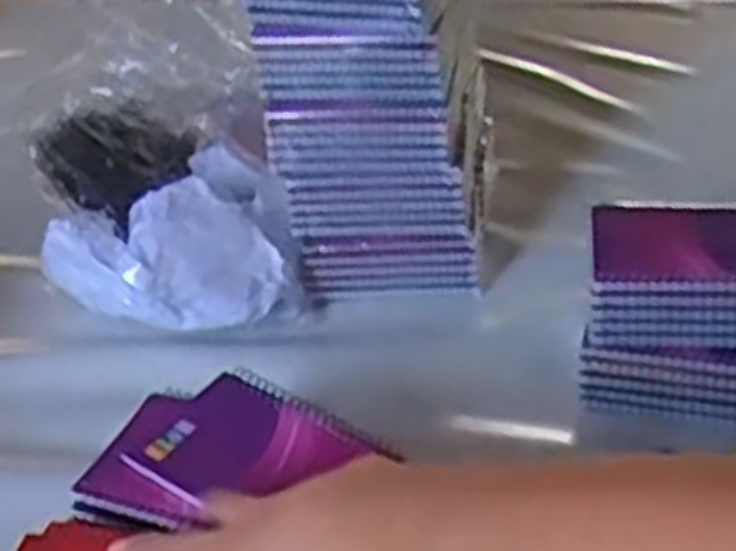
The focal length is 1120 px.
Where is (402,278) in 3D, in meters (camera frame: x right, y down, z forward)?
(0.025, 0.002, 0.837)

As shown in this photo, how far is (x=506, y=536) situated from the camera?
41.0 centimetres

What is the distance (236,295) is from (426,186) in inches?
6.13

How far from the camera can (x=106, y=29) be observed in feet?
2.877

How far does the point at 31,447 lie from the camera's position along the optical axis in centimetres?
75.9

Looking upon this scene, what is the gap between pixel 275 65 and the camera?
0.760 m

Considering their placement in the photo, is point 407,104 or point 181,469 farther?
point 407,104

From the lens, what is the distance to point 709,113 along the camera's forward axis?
1112 millimetres

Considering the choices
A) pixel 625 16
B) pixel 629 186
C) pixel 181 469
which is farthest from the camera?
pixel 625 16

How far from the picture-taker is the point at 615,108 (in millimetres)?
1070

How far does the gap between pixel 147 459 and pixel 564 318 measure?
35.4 centimetres

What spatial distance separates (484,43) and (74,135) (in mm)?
498

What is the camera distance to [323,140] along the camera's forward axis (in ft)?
2.562

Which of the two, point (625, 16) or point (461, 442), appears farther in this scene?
point (625, 16)

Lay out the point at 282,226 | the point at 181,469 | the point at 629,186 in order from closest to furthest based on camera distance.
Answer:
the point at 181,469 → the point at 282,226 → the point at 629,186

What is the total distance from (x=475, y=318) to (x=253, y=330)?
163 millimetres

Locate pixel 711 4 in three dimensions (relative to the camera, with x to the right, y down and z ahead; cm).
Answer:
(37.4, -29.6, 122.1)

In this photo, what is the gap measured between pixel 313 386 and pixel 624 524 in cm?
43.0

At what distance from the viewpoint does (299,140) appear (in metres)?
0.781

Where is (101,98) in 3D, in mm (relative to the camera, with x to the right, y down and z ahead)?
(-201, -134, 835)

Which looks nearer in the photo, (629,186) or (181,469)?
(181,469)

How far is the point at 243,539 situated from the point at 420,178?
388mm

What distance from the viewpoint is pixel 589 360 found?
28.14 inches
